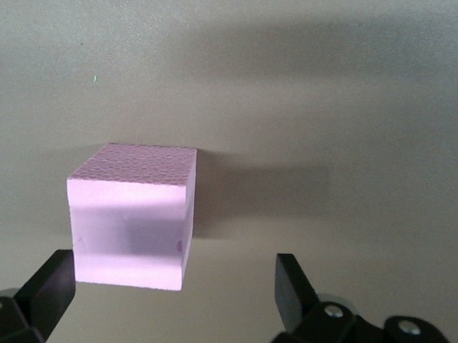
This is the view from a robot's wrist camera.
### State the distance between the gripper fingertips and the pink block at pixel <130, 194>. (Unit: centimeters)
It's 4.3 cm.

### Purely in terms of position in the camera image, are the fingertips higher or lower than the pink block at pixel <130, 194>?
The fingertips are lower in the camera image.

